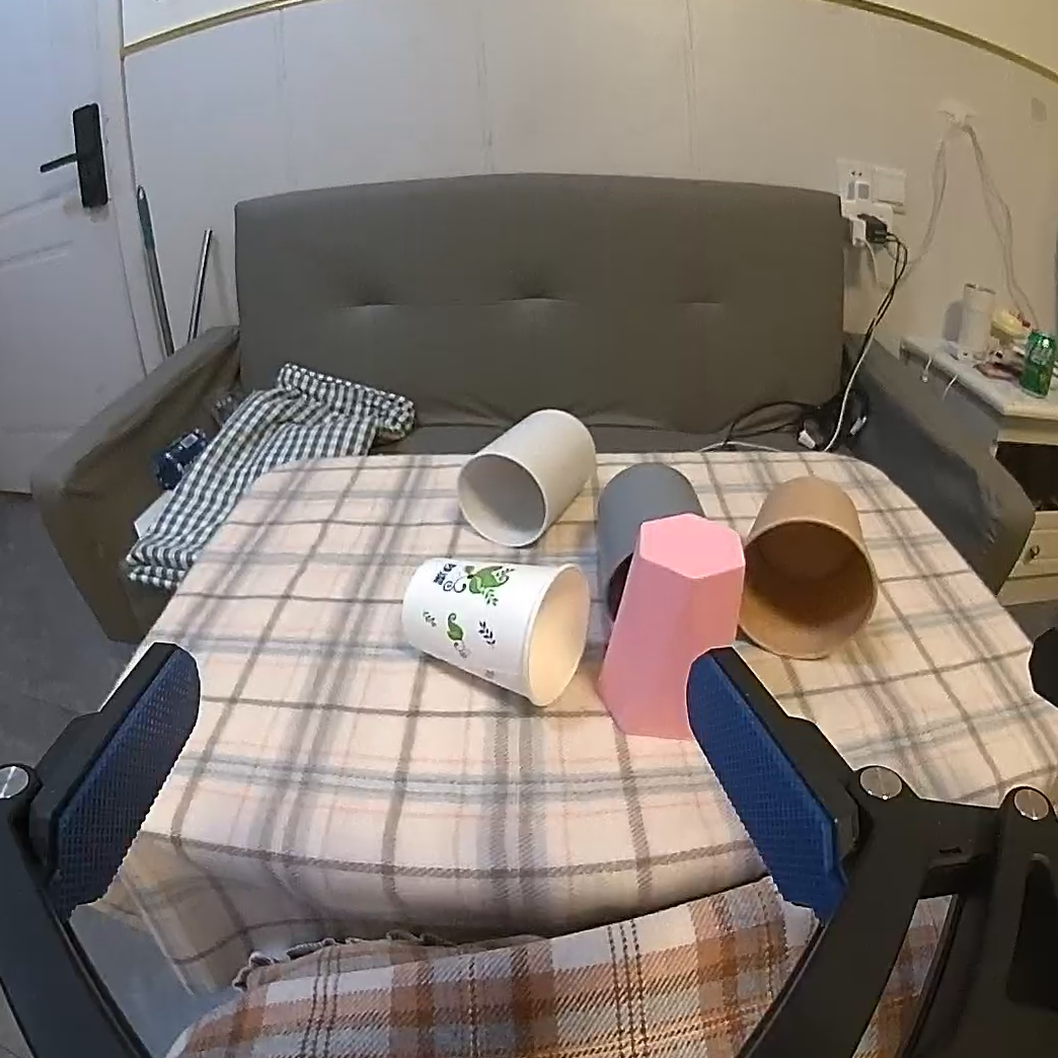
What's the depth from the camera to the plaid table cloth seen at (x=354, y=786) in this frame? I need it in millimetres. Approximately 263 mm
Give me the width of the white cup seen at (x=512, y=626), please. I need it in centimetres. Approximately 5.8 cm
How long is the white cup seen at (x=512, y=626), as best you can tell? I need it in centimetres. Approximately 9.9 cm
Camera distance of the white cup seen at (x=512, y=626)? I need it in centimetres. Approximately 27.8 cm
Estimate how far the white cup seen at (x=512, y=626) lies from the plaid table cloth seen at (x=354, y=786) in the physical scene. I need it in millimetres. Approximately 106 mm
